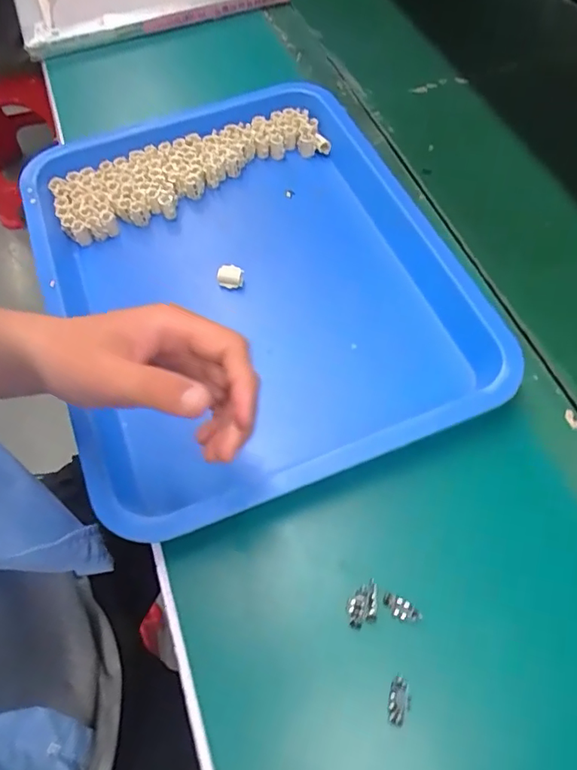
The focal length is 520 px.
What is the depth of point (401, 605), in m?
0.35
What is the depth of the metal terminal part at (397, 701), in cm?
32.8
